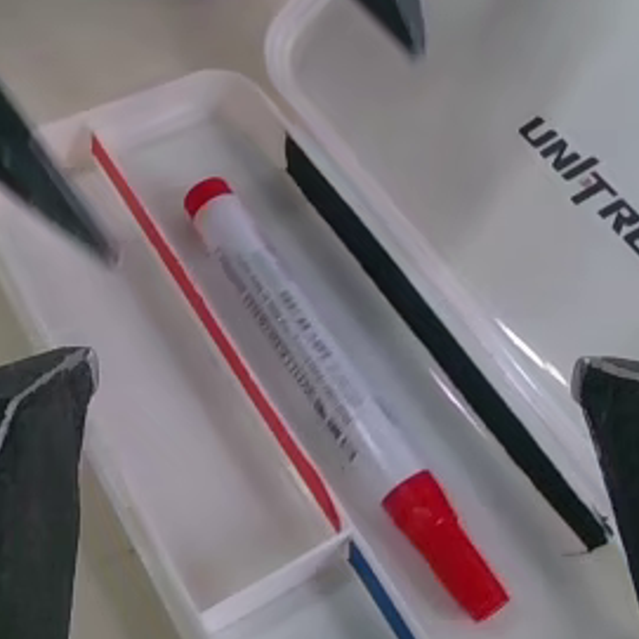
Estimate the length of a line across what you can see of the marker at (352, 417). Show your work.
Physical size ~ 13.3 cm
Edges: (192, 190), (491, 614)
Size in pixels = sqrt((491 - 192)**2 + (614 - 190)**2) = 519 px
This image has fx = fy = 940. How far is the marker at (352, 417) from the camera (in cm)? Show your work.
Distance = focal length * physical size / size in pixels = 940 * 13.3 / 519 = 24.1 cm
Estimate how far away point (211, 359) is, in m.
0.237
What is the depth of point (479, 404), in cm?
22.9
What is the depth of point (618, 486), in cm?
9.6
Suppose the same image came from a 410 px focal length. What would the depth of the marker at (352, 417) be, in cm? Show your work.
Distance = focal length * physical size / size in pixels = 410 * 13.3 / 519 = 10.5 cm
